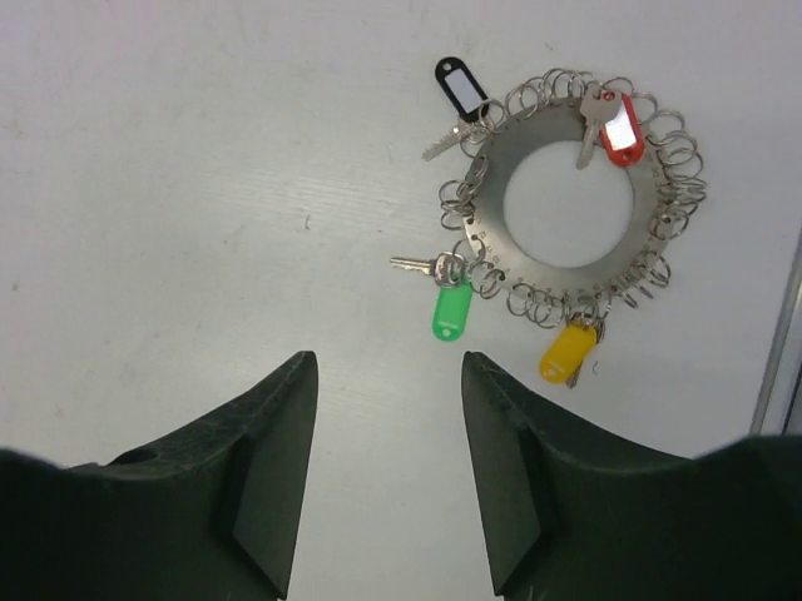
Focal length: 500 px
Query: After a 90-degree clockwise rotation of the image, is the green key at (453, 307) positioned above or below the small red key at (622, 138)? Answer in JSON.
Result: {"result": "above"}
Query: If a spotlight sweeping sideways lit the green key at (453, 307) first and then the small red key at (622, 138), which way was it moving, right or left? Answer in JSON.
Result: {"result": "right"}
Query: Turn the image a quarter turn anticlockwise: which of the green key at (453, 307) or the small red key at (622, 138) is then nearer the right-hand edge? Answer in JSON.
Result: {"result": "the green key"}
